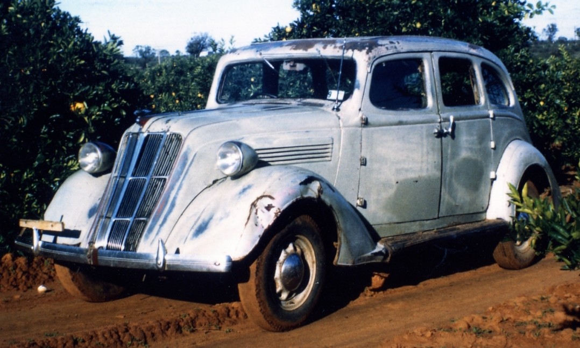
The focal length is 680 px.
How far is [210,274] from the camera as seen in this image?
15.3ft

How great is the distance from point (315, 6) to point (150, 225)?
5036mm

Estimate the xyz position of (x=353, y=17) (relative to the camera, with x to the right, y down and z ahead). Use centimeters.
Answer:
(78, -192, 835)

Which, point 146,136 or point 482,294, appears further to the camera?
point 482,294

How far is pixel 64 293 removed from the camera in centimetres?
562

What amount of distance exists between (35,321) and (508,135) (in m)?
4.36

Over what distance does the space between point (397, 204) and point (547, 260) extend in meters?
2.38

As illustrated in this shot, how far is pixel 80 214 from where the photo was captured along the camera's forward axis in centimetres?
474

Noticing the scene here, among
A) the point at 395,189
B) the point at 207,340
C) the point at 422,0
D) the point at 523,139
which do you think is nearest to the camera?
the point at 207,340

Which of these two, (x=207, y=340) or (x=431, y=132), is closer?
(x=207, y=340)

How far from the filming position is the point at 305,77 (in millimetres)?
5688

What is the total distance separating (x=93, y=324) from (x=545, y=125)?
665 centimetres

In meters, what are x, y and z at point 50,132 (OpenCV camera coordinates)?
(-2.25, -0.39, 6.41)

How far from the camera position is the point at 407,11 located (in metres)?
8.12

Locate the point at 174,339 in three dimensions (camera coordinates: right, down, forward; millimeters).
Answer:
(-752, 1076, 4434)

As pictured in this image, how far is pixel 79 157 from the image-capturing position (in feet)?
16.6

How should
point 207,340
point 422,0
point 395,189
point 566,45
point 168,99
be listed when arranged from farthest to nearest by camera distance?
point 566,45
point 168,99
point 422,0
point 395,189
point 207,340

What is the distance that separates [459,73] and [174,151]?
2.99 m

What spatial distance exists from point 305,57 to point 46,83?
250 centimetres

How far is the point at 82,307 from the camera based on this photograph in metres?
5.16

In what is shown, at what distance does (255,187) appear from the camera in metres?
4.27

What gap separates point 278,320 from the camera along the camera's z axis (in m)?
4.41

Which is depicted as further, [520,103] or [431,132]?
[520,103]
